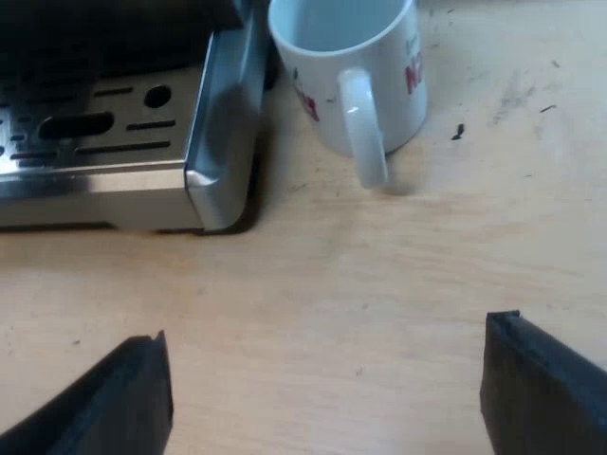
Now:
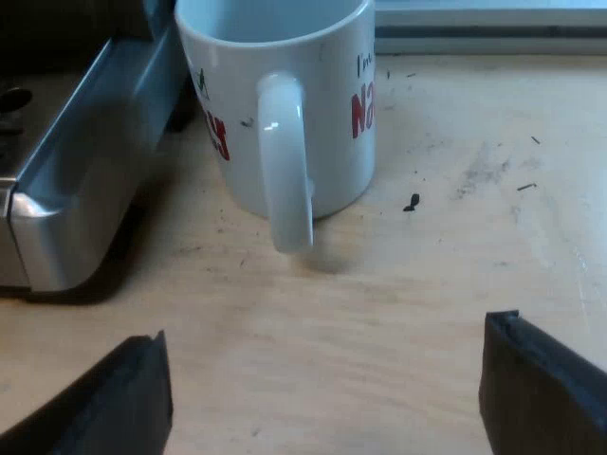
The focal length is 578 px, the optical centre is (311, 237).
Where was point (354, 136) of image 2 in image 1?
[409, 93]
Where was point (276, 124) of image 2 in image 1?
[356, 108]
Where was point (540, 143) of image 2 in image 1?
[559, 67]
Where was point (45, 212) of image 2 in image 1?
[210, 181]
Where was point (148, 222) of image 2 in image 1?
[264, 169]
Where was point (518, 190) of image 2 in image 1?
[541, 111]
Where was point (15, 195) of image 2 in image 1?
[187, 172]
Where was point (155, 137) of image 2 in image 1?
[259, 104]
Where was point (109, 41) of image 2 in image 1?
[212, 34]
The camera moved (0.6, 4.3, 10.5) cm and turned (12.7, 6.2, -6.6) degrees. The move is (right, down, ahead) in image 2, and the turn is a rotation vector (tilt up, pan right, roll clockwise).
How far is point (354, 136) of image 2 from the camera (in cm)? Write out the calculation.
In image 1: (409, 93)
Lens distortion: small
Without the rotation = (409, 93) rotated by (-12.7, -6.2, 6.6) degrees = (352, 233)
Parallax in y = 233 - 136 = 97 px
Pixels from centre = 233 - 237 = -4 px
Depth = (focal length · move down - pixels from centre · move ahead) / parallax = (578 · 4.3 - (-4) · 10.5) / 97 = (2485.4 - (-42)) / 97 = 2527.4 / 97 = 26.1 cm
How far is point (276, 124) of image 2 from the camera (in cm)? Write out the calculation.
In image 1: (356, 108)
Lens distortion: small
Without the rotation = (356, 108) rotated by (-12.7, -6.2, 6.6) degrees = (300, 241)
Parallax in y = 241 - 124 = 117 px
Pixels from centre = 241 - 237 = 4 px
Depth = (focal length · move down - pixels from centre · move ahead) / parallax = (578 · 4.3 - 4 · 10.5) / 117 = (2485.4 - 42) / 117 = 2443.4 / 117 = 20.9 cm
